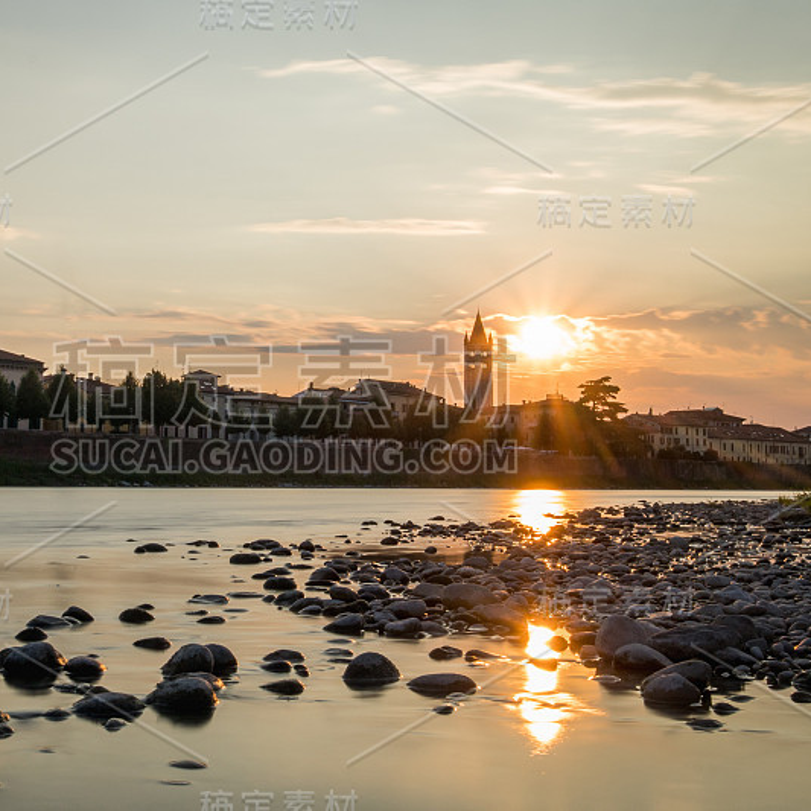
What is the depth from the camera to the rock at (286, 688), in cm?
973.4
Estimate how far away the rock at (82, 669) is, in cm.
1021.1
